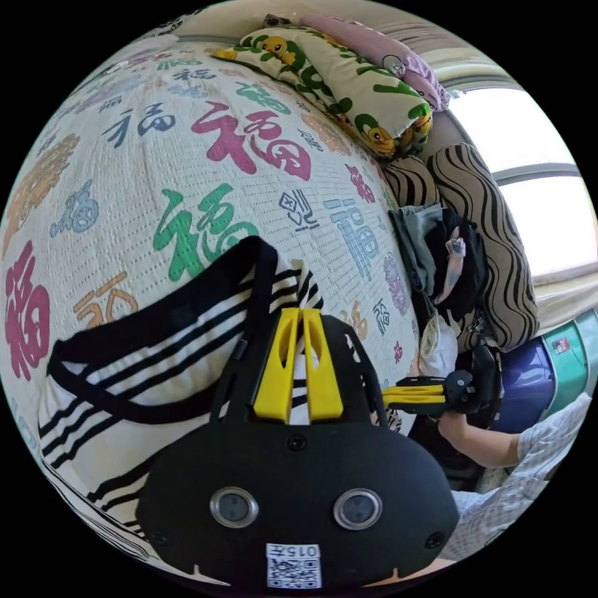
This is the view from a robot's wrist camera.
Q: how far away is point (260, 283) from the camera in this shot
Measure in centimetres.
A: Approx. 12.6 cm.
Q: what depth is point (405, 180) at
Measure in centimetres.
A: Approx. 45.4 cm.
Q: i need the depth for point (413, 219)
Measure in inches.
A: Approx. 13.9 in.
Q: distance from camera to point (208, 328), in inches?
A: Approx. 4.3 in.
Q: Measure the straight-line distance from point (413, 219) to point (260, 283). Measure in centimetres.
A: Approx. 43.4 cm.
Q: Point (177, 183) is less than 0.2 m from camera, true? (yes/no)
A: Yes.
